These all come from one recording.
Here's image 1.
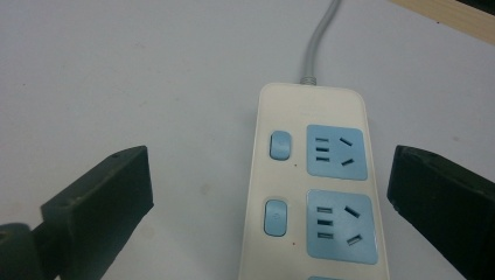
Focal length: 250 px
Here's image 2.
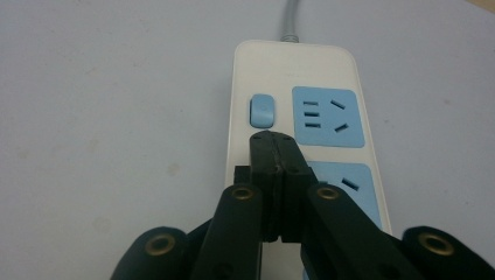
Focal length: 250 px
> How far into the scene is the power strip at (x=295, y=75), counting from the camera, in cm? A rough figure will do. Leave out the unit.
14
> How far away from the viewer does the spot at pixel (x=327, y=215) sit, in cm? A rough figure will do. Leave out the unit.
6
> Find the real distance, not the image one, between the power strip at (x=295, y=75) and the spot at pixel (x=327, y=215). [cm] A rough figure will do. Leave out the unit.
9
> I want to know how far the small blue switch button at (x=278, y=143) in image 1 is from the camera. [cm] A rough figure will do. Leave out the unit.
15
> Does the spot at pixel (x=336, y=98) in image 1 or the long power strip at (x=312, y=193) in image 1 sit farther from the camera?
spot at pixel (x=336, y=98) in image 1
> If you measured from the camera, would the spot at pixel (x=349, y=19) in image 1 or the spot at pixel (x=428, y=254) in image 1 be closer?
spot at pixel (x=428, y=254) in image 1
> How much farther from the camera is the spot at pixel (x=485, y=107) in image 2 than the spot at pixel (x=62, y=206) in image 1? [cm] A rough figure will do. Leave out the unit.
12
